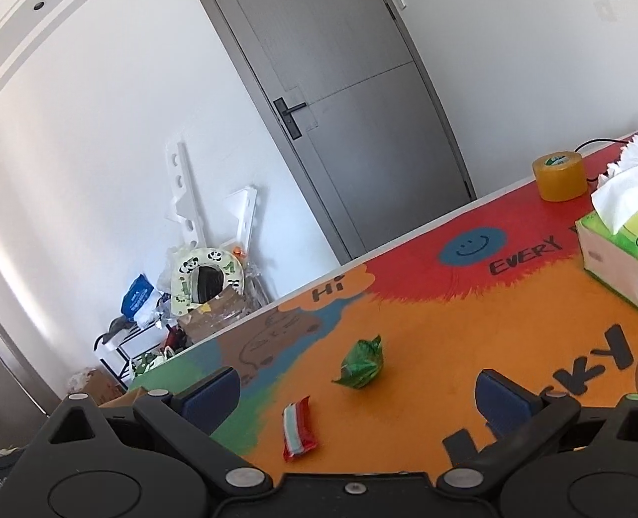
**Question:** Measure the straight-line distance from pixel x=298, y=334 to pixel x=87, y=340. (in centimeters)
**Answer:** 237.3 centimeters

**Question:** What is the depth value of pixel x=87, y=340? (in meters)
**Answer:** 2.184 meters

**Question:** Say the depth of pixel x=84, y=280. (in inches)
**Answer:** 79.8 inches

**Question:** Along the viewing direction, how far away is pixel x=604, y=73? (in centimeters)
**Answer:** 58.9 centimeters

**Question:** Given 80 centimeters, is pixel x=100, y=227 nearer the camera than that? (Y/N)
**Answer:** N

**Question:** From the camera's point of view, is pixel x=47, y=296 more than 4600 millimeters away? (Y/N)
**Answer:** N

